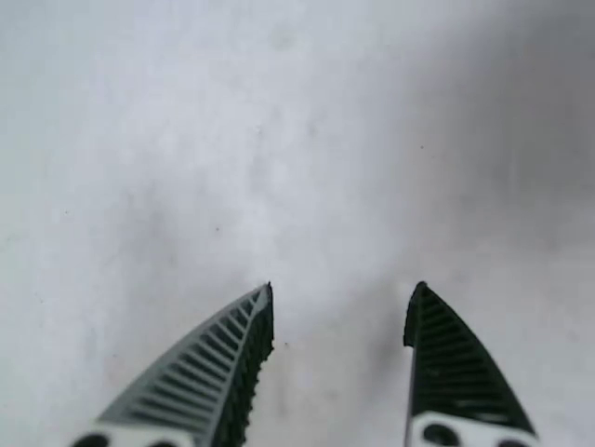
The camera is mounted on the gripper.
How far away from the viewer does the spot at pixel (464, 250) sit? Report lengths in m.
Answer:
0.135 m
Check which of the spot at pixel (4, 75) and the spot at pixel (463, 262) is farther from the camera.
Answer:
the spot at pixel (4, 75)
Tell me how far into the scene the spot at pixel (478, 411) sits, measured from the camera. Report lengths in m.
Answer:
0.080 m
From this vantage point, how far off is the spot at pixel (548, 54)? Report lengths in m.
Answer:
0.135 m
The spot at pixel (478, 411) and the spot at pixel (464, 250): distance? Report lengths in m.
Answer:
0.064 m
